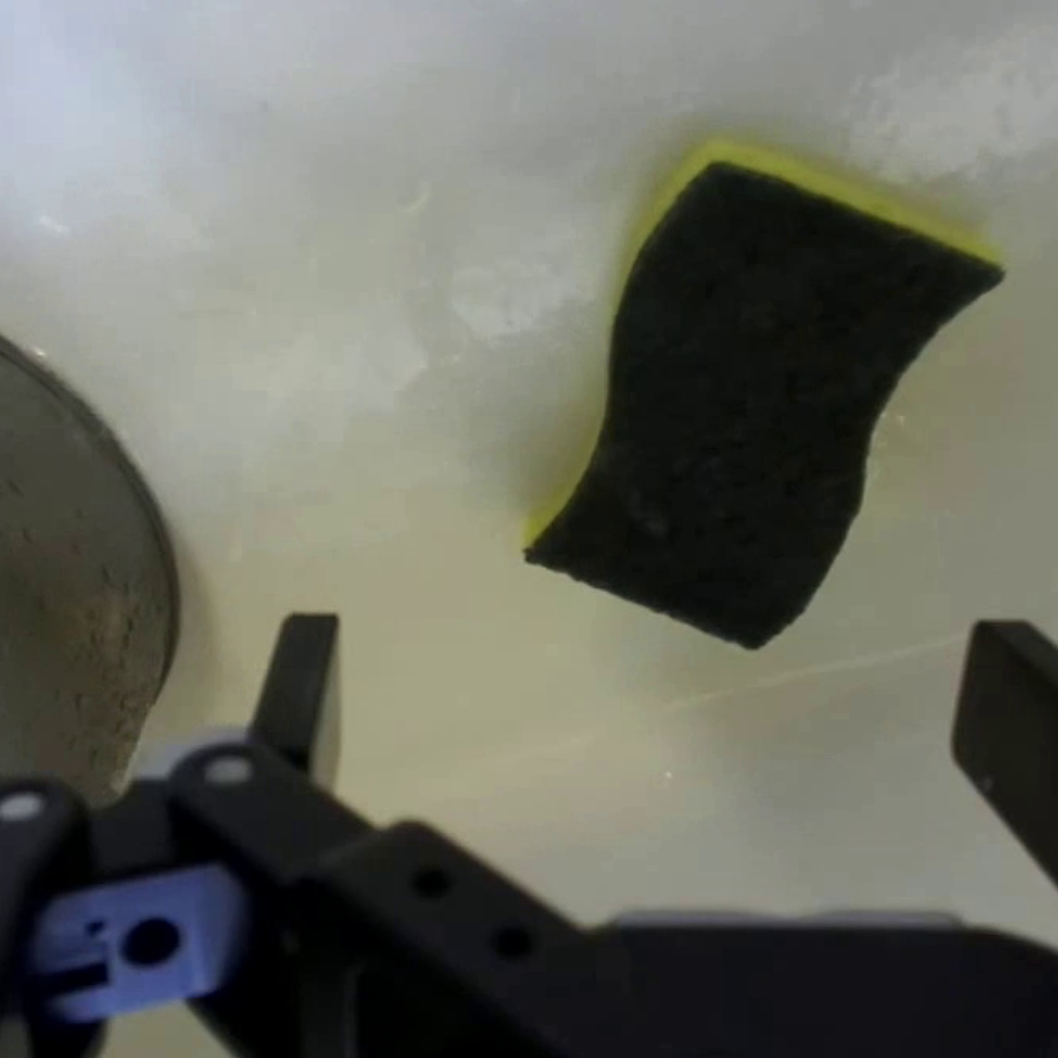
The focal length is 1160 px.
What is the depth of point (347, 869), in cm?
9.2
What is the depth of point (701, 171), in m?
0.250
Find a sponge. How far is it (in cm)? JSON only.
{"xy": [794, 290], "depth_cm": 25.8}
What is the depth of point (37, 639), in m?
0.273
